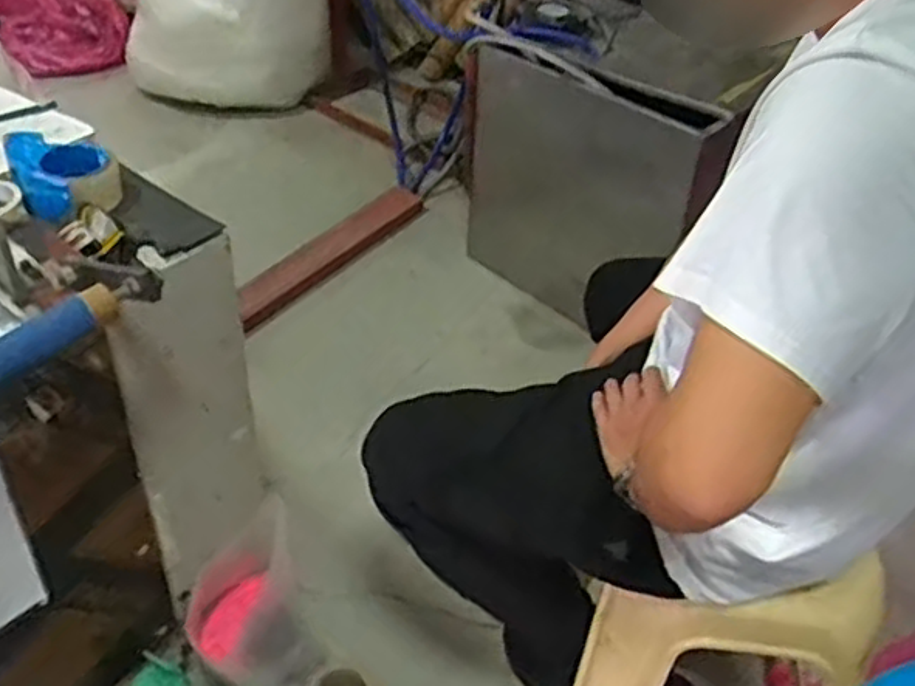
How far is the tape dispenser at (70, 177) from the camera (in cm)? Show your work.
Opposite edges: (11, 176), (121, 176)
True size ≈ 13.4 cm
Size in the image = 121 − 11 = 110 px
Focal length ≈ 890 px
Depth = focal length × true size ÷ size in the image = 890 × 13.4 ÷ 110 = 108.4 cm
